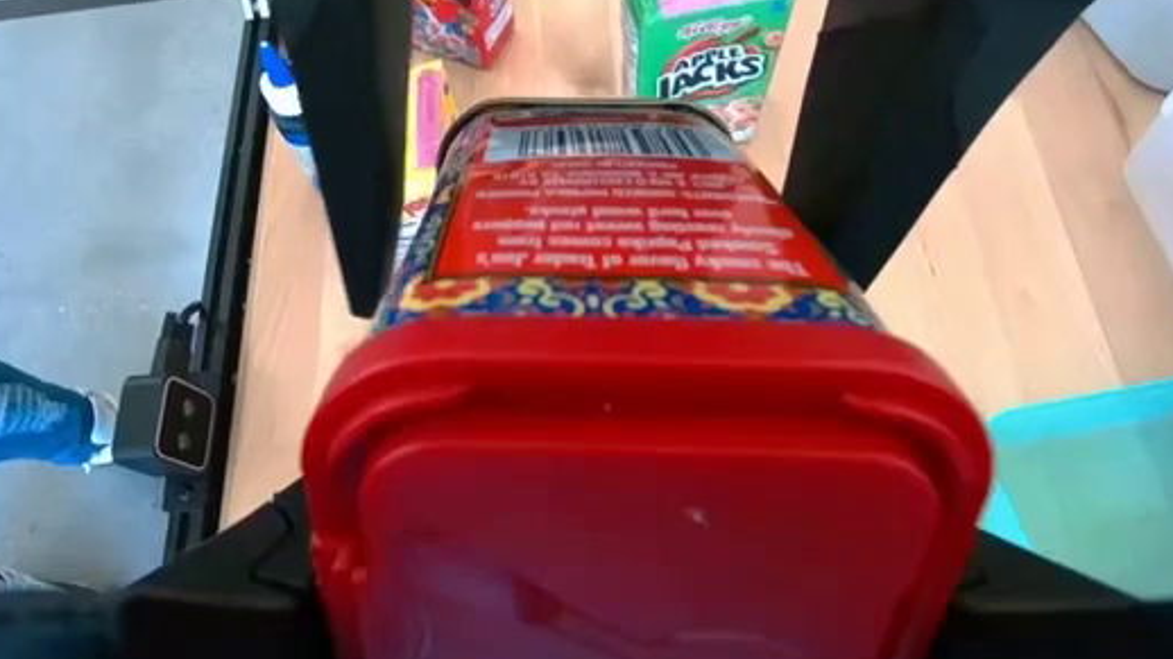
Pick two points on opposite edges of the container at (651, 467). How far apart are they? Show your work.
True size ≈ 4.2 cm
Opposite edges: (315, 415), (974, 415)
Size in the image = 974 - 315 = 659 px
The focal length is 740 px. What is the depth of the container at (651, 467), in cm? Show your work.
Depth = focal length * true size / size in the image = 740 * 4.2 / 659 = 4.7 cm
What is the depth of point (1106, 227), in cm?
39.8
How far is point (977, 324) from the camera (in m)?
0.387
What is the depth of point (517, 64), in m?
0.495
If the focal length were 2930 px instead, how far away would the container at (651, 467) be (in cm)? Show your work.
Depth = focal length * true size / size in the image = 2930 * 4.2 / 659 = 18.7 cm
